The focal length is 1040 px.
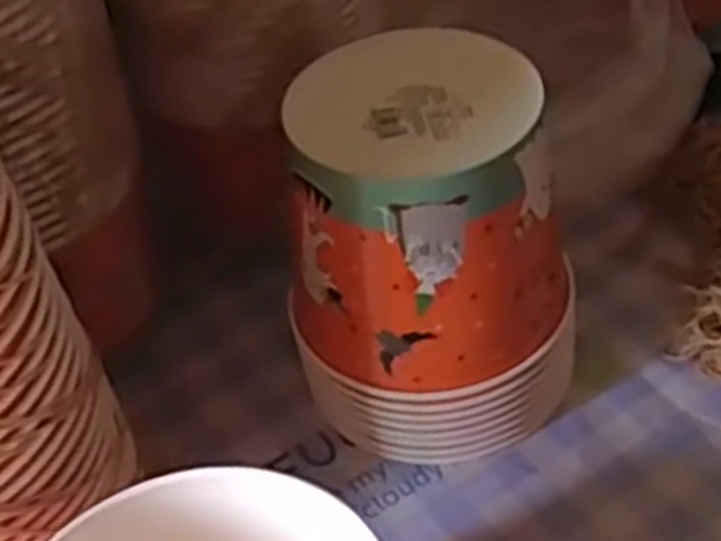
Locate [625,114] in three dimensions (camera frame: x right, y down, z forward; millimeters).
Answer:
(172, -101, 668)

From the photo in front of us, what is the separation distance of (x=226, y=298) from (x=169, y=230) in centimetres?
5.9

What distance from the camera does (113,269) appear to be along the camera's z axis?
630mm

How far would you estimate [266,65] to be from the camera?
59.4 cm

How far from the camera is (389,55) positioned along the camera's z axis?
558 mm

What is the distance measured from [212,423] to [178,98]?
19.7cm

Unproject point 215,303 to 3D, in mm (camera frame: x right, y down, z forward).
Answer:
(-97, 22, 692)

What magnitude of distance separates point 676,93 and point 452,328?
0.270 m

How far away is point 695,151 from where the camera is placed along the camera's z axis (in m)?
0.699

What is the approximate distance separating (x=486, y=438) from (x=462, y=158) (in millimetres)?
179

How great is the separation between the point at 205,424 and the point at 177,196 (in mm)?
147

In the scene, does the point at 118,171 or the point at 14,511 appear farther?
the point at 118,171

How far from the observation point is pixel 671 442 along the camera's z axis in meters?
0.584

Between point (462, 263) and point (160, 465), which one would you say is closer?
point (462, 263)

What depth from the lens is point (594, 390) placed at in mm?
616

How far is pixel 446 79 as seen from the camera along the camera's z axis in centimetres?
54.2

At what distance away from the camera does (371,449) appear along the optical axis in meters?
0.605

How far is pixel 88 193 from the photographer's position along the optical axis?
538 mm

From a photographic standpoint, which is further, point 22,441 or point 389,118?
point 389,118

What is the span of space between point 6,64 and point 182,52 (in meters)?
0.124

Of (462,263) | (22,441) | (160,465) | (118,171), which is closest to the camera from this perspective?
(22,441)

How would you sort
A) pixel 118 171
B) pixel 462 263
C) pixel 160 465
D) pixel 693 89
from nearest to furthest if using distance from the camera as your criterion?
pixel 462 263
pixel 118 171
pixel 160 465
pixel 693 89

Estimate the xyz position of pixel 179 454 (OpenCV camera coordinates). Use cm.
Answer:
(-10.8, 11.0, 62.3)
